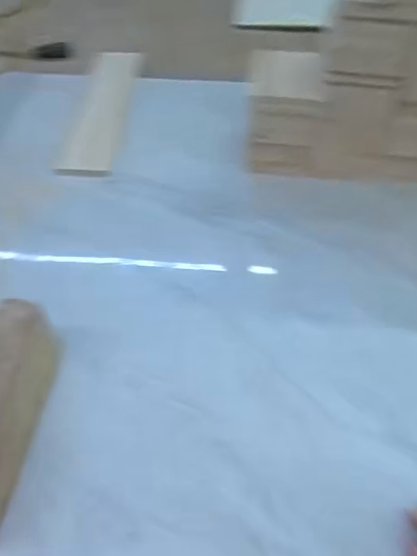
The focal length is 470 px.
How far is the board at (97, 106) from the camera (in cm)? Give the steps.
Edge pixels: (127, 52), (80, 174)
Actual span: about 22.3 cm
Span in pixels = sqrt((127 - 80)^2 + (174 - 52)^2) = 131 px
Depth = focal length * actual span / span in pixels = 470 * 22.3 / 131 = 80.0 cm
